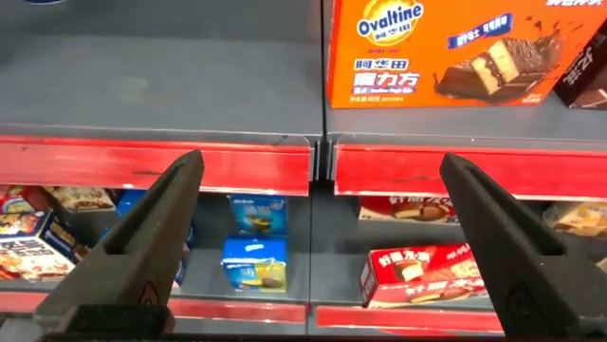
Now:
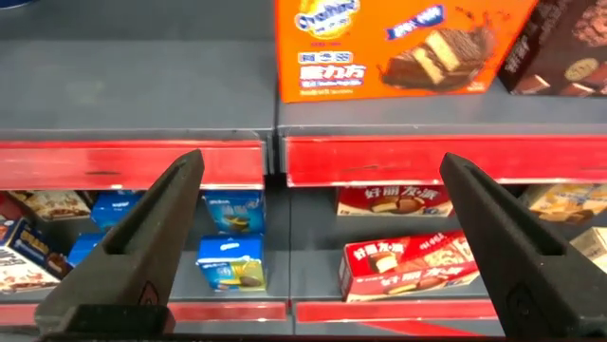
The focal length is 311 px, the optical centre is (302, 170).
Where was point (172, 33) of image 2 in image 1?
[213, 33]
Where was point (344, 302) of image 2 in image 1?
[365, 308]
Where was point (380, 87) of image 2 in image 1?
[432, 96]
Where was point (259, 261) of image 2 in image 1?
[283, 264]
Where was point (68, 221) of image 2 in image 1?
[93, 214]
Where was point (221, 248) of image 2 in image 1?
[246, 249]
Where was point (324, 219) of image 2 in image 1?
[346, 223]
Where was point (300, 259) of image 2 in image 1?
[320, 262]
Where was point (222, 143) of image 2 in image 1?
[271, 148]
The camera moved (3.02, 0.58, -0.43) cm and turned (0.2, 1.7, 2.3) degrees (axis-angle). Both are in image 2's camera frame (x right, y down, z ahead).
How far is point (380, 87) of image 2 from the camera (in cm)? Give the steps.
In image 1: (432, 96)
Lens distortion: small
Without the rotation = (432, 96) rotated by (-0.2, -1.7, -2.3) degrees = (418, 93)
Shift in x = 418 − 380 = 38 px
Pixels from centre = 418 − 302 = 116 px
Depth = (focal length × move right − pixels from centre × move ahead) / shift = (311 × 3.02 − 116 × (-0.43)) / 38 = (939.22 − (-49.88)) / 38 = 989.1 / 38 = 26.0 cm
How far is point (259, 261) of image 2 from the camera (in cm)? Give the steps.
In image 1: (283, 264)
Lens distortion: small
Without the rotation = (283, 264) rotated by (-0.2, -1.7, -2.3) degrees = (278, 266)
Shift in x = 278 − 259 = 19 px
Pixels from centre = 278 − 302 = -24 px
Depth = (focal length × move right − pixels from centre × move ahead) / shift = (311 × 3.02 − (-24) × (-0.43)) / 19 = (939.22 − 10.32) / 19 = 928.9 / 19 = 48.9 cm
